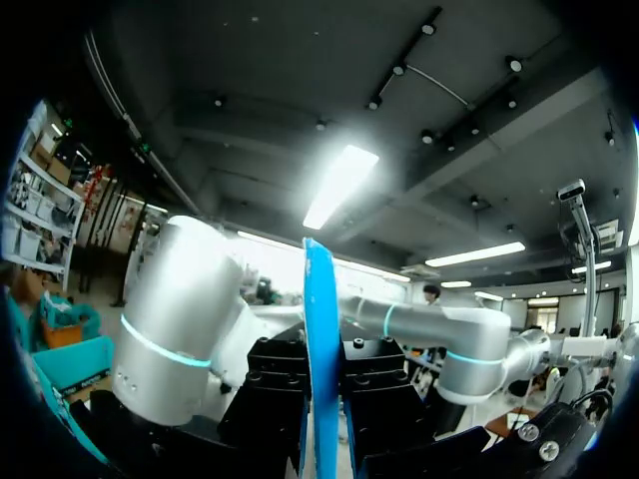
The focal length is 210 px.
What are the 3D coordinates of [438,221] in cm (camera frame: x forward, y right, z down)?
(314.1, 187.2, -40.8)

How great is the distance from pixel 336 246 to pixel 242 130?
331.2 centimetres

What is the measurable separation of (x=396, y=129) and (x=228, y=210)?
430.1 cm

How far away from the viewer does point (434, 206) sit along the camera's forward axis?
2.678 meters

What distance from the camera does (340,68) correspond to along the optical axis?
1.401 metres

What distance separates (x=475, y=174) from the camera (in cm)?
203.7

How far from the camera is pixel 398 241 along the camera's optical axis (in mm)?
4375

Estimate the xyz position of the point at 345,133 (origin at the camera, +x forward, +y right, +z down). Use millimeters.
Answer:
(2209, 233, -1309)

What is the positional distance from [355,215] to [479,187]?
7.349ft

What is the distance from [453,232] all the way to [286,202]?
326.2 centimetres

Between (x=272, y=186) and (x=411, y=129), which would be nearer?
(x=411, y=129)

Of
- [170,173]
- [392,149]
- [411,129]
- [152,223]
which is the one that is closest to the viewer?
[411,129]

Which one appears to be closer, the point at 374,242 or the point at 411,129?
the point at 411,129

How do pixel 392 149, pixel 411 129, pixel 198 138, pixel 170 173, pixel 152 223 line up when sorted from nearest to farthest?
pixel 411 129
pixel 392 149
pixel 198 138
pixel 170 173
pixel 152 223

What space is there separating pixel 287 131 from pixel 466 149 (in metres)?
2.105

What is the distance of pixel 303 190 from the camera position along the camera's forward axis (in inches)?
140.03

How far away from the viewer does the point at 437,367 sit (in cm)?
159.2

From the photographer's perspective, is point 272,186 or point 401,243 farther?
point 401,243

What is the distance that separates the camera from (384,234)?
13.810ft

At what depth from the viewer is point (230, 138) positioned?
2401 mm

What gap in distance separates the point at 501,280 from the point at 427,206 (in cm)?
397.8

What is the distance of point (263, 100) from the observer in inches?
76.27

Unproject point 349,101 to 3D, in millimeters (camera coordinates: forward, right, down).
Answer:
(1758, 241, -1452)
